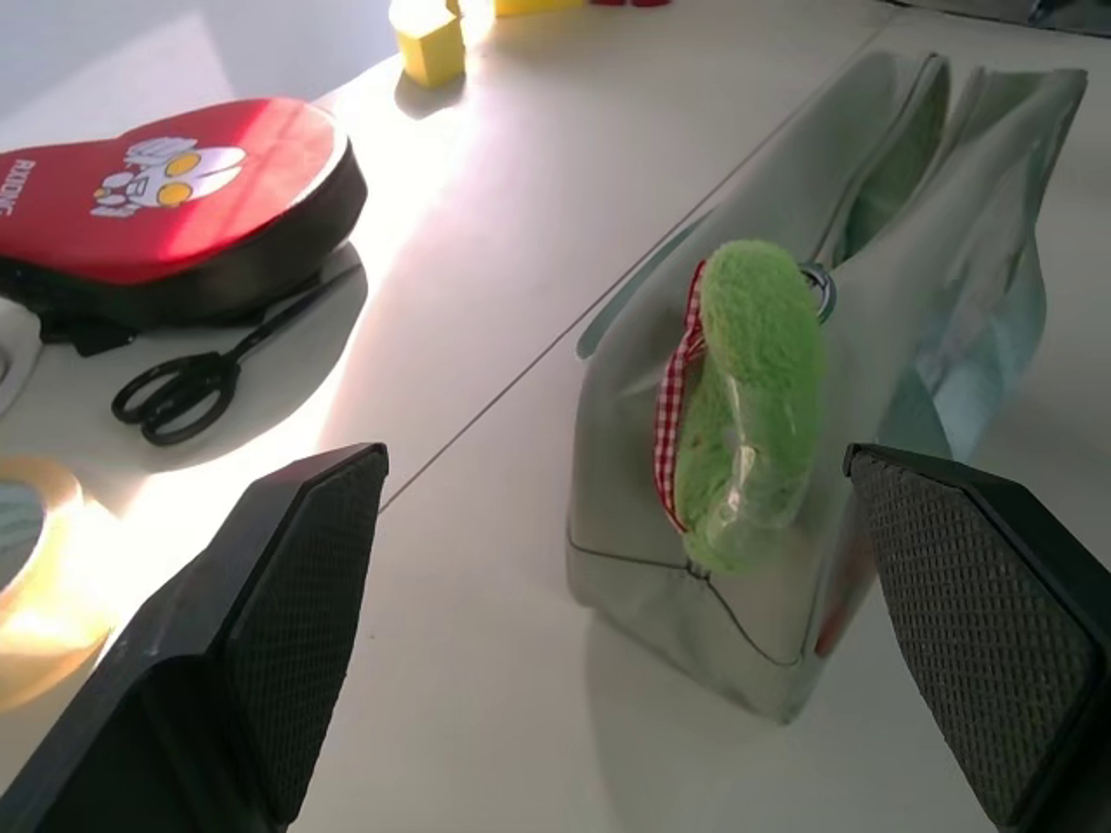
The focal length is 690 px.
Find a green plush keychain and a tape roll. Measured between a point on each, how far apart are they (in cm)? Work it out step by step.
Green plush keychain: at (750, 417), depth ≈ 14.0 cm
Tape roll: at (56, 611), depth ≈ 28.3 cm
Offset across the image ≈ 26.0 cm
Depth offset = 28.3 − 14.0 = 14.3 cm
Straight-line distance = √(offset across the image² + depth offset²) = √(26.0² + 14.3²) = 29.7 cm
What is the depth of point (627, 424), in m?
0.191
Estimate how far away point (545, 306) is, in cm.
42.1
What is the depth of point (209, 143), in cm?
45.6
